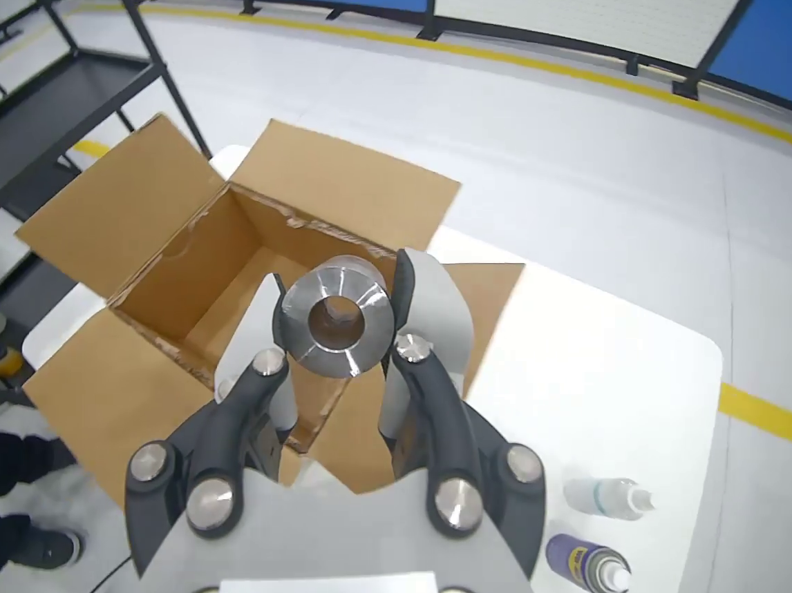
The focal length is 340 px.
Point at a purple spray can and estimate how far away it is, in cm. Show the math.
Location: (586, 560)
Endpoints: (577, 585), (599, 544)
Apparent size = sqrt((599 - 577)^2 + (585 - 544)^2) = 47 px
True size: about 4.4 cm
Distance = focal length * true size / apparent size = 340 * 4.4 / 47 = 31.8 cm
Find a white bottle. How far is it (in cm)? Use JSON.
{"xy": [605, 496], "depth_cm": 32.8}
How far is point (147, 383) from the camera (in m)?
0.34
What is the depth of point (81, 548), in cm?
84.8
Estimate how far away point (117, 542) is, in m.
0.86
